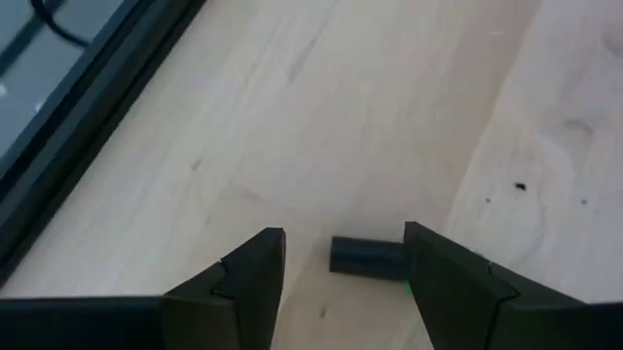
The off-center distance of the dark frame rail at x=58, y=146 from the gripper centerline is 12.0 cm to the left.
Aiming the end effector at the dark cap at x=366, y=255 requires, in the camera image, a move down.
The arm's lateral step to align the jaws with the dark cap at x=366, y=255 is 1.1 cm to the right.
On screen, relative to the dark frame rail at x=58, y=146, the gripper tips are lower.
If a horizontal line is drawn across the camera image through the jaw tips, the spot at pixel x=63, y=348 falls below it.
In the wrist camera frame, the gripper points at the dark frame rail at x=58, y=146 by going up.
